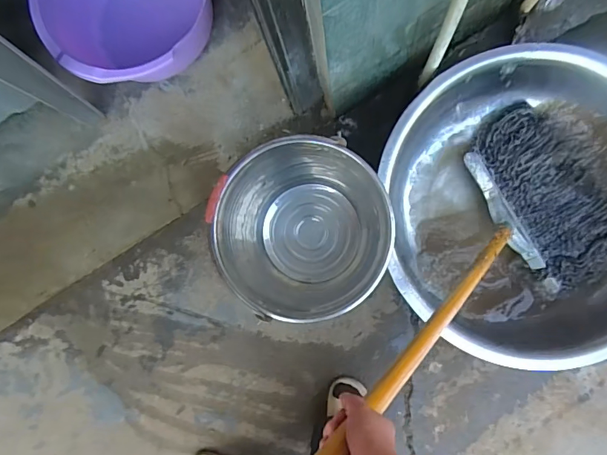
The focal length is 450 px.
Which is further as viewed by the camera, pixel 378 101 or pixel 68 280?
pixel 68 280

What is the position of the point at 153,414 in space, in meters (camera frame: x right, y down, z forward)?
(-0.369, 0.461, 1.104)

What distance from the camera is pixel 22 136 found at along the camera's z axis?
3.777ft

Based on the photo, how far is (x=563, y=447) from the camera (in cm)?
103.3

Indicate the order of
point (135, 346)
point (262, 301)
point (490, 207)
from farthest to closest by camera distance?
point (135, 346) → point (490, 207) → point (262, 301)

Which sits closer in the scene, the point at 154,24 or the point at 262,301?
the point at 262,301

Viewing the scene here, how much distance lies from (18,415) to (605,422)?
139.7 cm

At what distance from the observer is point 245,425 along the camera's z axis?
107.9 centimetres

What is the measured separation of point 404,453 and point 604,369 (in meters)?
0.502

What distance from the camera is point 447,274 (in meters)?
1.057

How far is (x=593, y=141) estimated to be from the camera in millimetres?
1038

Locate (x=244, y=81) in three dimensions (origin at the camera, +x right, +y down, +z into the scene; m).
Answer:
(-0.150, -0.373, 1.147)

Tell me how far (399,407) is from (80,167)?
3.183ft

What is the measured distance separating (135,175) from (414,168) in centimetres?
69.2

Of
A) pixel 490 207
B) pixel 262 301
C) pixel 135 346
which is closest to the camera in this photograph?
pixel 262 301

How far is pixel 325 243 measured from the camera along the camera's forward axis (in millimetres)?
1059

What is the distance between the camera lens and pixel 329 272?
108.9 centimetres

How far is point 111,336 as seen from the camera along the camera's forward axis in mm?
1106

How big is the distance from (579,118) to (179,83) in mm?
964

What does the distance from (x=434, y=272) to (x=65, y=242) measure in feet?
3.015

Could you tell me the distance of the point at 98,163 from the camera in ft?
3.643

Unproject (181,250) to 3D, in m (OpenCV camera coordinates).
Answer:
(-0.294, 0.054, 1.080)

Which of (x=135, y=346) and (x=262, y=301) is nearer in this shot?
(x=262, y=301)
